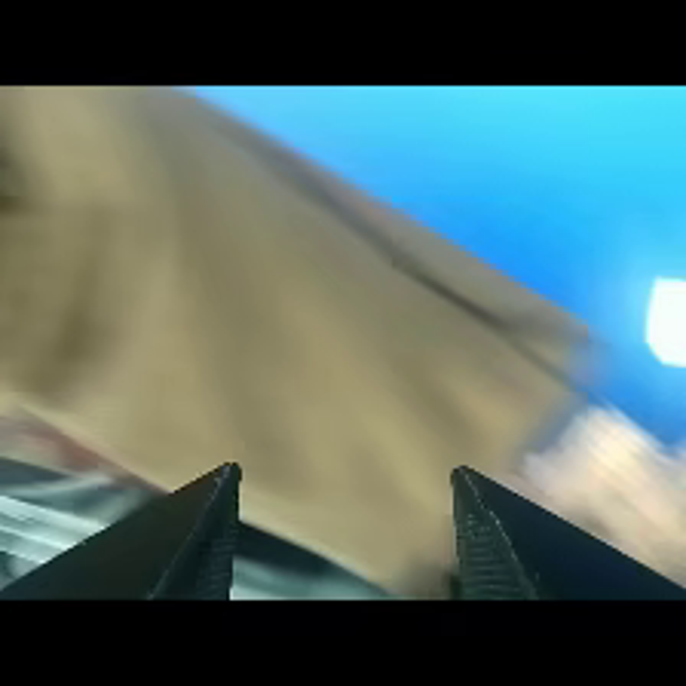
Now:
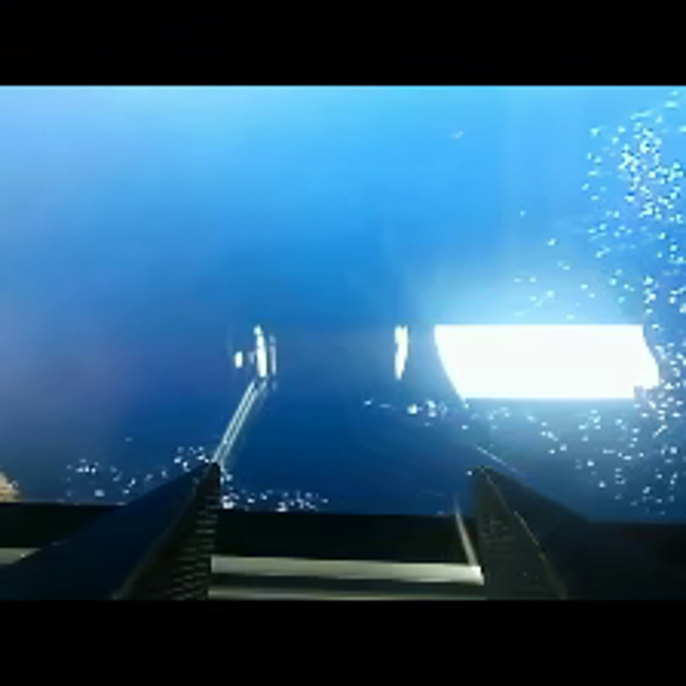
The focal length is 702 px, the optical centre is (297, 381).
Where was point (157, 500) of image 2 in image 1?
on the gripper
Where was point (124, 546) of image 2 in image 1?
on the gripper
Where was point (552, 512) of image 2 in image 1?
on the gripper
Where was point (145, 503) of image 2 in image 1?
on the gripper
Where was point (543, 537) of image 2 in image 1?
on the gripper
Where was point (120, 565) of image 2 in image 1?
on the gripper
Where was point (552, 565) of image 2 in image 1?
on the gripper
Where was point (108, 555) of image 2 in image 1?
on the gripper
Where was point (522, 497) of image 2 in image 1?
on the gripper
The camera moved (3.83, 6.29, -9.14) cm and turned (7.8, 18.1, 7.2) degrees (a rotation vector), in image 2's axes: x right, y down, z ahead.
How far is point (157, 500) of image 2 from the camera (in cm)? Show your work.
Same point in image 1: it moves with the camera, so can't triangulate
Depth by eye ≈ 13.9 cm
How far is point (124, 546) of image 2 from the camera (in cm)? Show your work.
Same point in image 1: it moves with the camera, so can't triangulate
Depth by eye ≈ 11.7 cm
